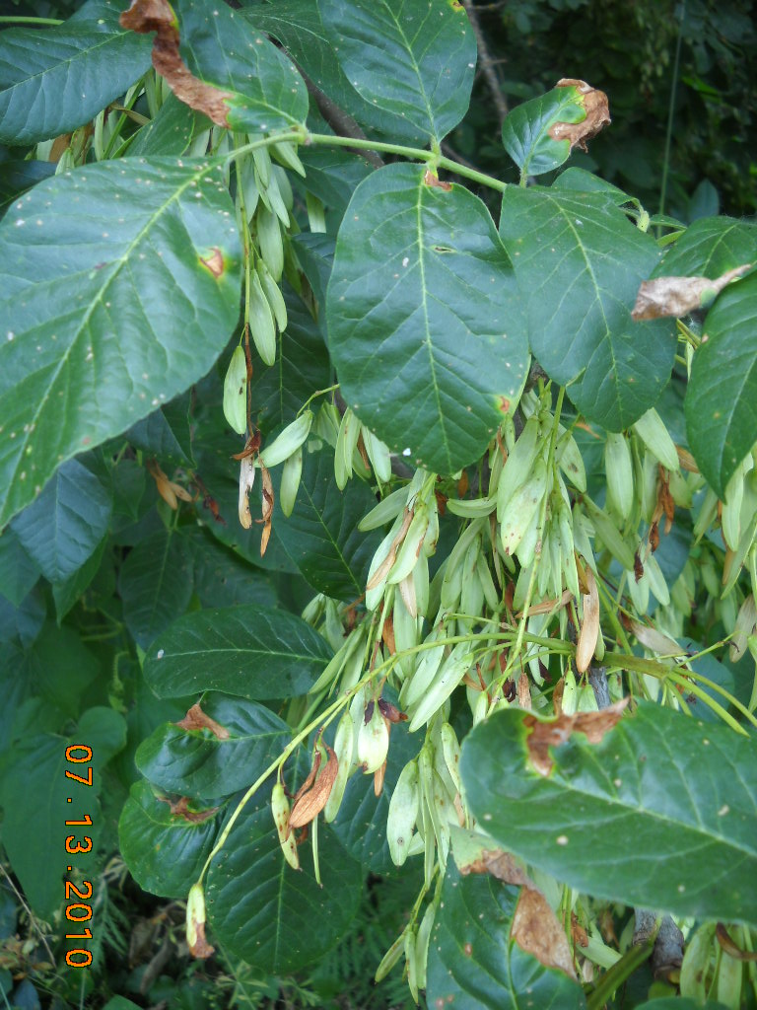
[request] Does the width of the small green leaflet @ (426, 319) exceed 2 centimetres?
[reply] Yes.
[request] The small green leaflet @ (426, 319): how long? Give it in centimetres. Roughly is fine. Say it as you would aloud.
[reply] Eight centimetres.
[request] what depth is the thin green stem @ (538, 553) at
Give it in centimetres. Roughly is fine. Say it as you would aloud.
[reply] Thirty-six centimetres.
